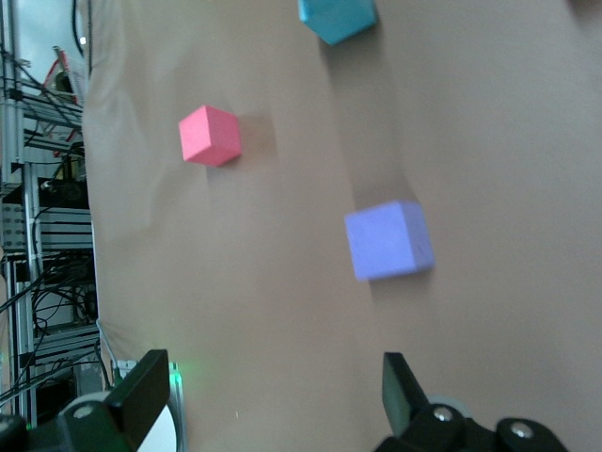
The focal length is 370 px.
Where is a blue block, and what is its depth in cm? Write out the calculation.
Position in the image: (337, 17)
Opposite edges: (303, 22), (375, 22)
Apparent size = 375 - 303 = 72 px
Real size ~ 8.2 cm
Depth = focal length * real size / apparent size = 370 * 8.2 / 72 = 42.1 cm
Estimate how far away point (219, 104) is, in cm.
56.0
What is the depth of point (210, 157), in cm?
52.3
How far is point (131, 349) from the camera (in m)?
0.685
